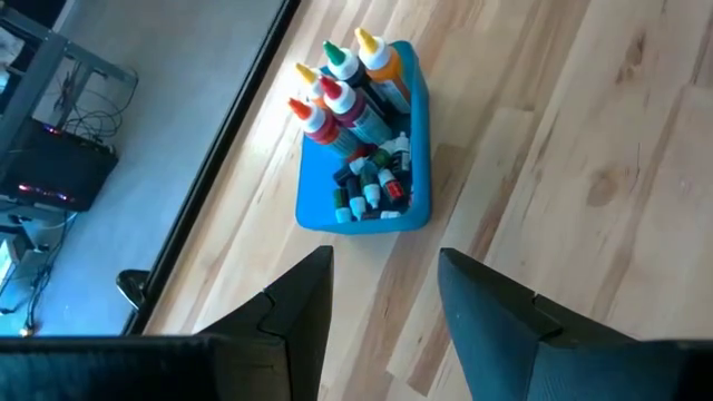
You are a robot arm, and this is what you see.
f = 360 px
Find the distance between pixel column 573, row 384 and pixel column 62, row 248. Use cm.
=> 329.6
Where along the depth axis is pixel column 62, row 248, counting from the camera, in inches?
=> 100.0
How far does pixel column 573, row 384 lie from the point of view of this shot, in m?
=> 0.051
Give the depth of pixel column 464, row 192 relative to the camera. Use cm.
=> 35.0
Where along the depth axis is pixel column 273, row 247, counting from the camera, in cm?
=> 44.9
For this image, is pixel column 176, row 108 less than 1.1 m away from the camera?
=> No
